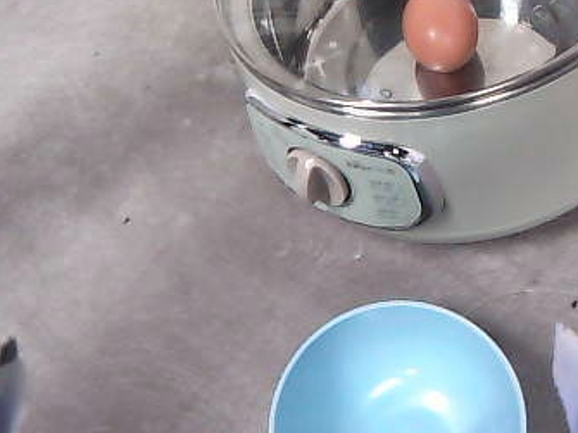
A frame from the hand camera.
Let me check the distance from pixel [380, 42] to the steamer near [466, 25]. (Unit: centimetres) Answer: approximately 8.6 centimetres
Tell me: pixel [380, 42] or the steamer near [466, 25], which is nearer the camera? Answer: the steamer near [466, 25]
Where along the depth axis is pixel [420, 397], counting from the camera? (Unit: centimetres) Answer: approximately 40.5 centimetres
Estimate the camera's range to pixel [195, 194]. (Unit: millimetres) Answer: approximately 541 millimetres
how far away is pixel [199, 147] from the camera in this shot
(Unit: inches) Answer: approximately 22.2 inches
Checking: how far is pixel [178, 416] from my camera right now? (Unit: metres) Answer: approximately 0.456 metres
